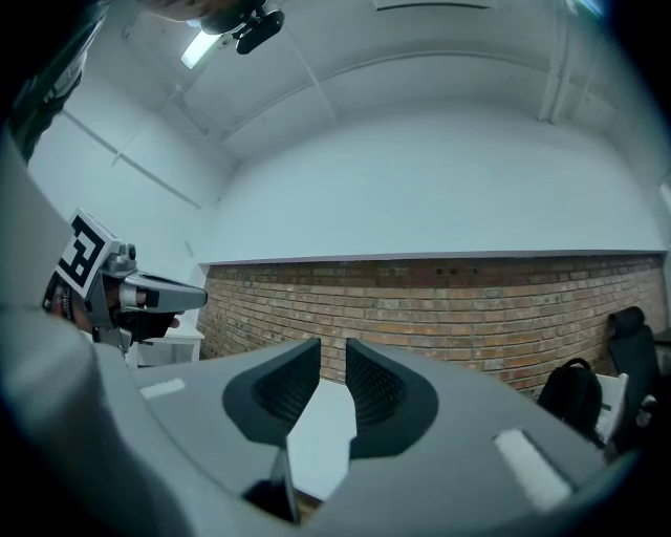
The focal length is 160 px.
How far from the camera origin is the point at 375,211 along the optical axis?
82.4cm

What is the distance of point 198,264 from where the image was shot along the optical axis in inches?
62.00

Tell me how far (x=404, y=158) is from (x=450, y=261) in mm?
695

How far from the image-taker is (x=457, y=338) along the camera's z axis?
0.596 metres

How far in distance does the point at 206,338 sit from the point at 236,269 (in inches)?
33.07

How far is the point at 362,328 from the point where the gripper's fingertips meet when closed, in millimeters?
757

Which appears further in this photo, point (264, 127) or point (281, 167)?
point (264, 127)

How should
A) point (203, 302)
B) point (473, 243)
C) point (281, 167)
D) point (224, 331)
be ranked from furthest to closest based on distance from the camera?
point (281, 167)
point (224, 331)
point (473, 243)
point (203, 302)

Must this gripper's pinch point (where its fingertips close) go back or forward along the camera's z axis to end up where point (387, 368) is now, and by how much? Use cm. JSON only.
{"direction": "back", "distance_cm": 3.7}

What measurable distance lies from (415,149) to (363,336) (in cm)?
119.9

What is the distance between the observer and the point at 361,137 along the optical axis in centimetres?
109.2

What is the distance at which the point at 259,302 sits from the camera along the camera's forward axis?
112.9cm

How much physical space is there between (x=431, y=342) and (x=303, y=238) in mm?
898

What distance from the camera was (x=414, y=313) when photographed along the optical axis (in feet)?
2.353

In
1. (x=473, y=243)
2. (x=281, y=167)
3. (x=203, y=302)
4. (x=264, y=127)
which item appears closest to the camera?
(x=203, y=302)

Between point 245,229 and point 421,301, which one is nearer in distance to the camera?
point 421,301

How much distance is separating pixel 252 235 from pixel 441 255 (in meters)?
1.316

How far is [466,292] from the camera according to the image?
2.121 feet

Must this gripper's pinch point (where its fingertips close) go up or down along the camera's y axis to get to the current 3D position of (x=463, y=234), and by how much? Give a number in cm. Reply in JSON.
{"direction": "up", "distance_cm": 18.4}

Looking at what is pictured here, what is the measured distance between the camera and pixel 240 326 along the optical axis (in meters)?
1.135

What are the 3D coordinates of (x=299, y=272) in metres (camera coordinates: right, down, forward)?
(-0.258, 0.062, 1.071)

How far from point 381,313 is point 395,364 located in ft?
2.515

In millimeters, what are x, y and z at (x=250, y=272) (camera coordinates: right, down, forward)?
(-760, 79, 1288)

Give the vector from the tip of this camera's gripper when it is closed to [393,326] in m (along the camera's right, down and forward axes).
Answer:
(0.289, 0.264, 0.628)

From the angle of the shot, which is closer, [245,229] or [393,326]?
[393,326]

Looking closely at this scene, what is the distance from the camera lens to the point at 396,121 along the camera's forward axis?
102.0cm

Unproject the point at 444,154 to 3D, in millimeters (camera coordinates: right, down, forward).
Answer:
(669, -678, 766)
